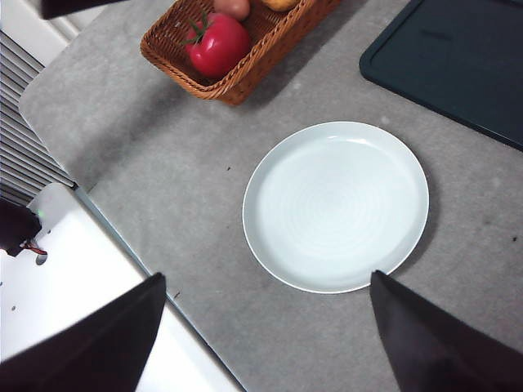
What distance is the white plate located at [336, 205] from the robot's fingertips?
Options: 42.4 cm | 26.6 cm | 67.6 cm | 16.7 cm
26.6 cm
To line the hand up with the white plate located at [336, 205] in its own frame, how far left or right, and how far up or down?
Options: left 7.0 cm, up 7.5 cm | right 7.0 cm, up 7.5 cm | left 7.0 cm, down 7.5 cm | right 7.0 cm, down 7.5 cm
right 7.0 cm, down 7.5 cm
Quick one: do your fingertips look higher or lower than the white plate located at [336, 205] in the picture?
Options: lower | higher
lower
